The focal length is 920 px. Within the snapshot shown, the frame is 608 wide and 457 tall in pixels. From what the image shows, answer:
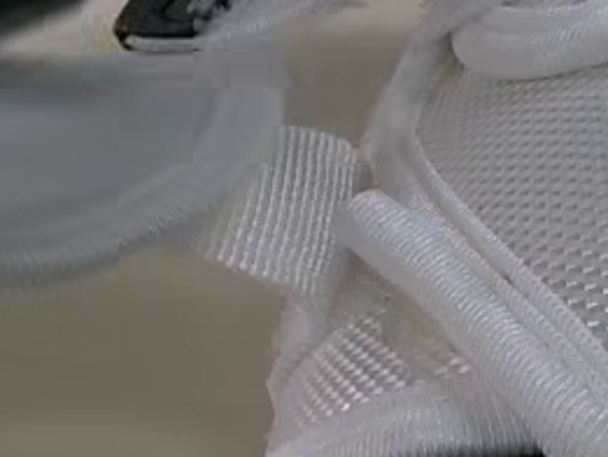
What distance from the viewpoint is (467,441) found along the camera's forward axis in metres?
0.07

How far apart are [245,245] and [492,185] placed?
0.03m

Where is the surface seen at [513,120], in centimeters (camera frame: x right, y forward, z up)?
(2.0, 8.9, 1.0)

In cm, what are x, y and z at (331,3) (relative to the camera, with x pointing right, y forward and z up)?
(0.4, 11.7, 2.7)

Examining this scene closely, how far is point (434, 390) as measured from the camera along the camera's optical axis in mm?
73

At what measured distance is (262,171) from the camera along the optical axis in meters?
0.11

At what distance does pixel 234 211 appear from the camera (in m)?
0.10

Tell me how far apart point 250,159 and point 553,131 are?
0.04 meters

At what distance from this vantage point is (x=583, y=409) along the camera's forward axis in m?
0.06

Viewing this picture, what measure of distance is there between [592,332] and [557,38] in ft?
0.11

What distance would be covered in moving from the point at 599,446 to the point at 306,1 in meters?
0.08

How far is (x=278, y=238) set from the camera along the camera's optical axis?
3.97 inches

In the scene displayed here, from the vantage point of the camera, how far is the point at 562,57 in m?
0.09

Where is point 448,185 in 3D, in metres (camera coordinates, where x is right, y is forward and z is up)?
(0.014, 0.088, 0.004)

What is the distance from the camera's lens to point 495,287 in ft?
0.24

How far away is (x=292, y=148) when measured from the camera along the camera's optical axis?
4.25 inches

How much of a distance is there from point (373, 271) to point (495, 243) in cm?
1.4
